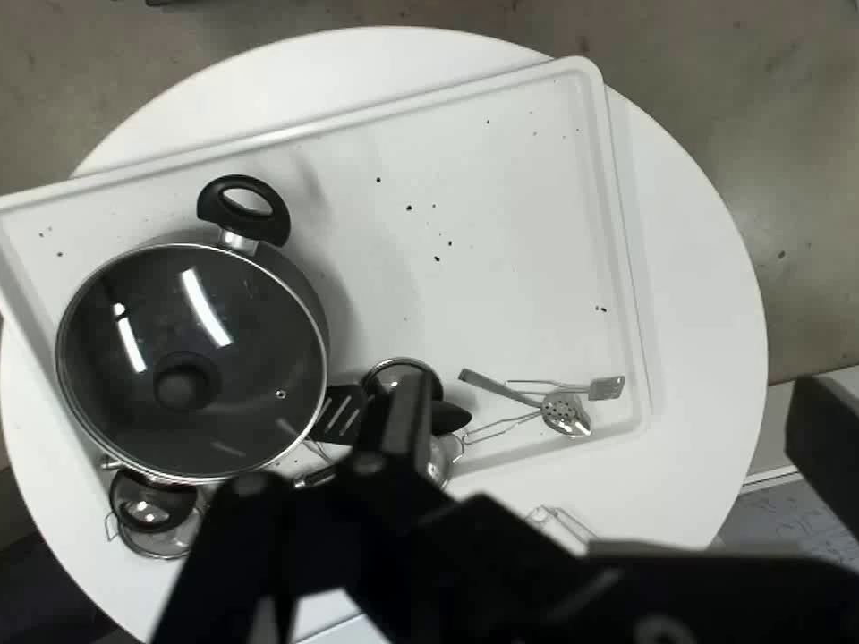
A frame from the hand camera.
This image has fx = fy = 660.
[INFO] the loop handle end-to-end length: 3 in
[INFO] estimated depth of the black spatula: 29 in
[INFO] the loop handle span across: 2 in
[INFO] the loop handle camera depth: 24 in
[INFO] 3D dist the black spatula at (343, 414) to the loop handle at (245, 207): 10 in
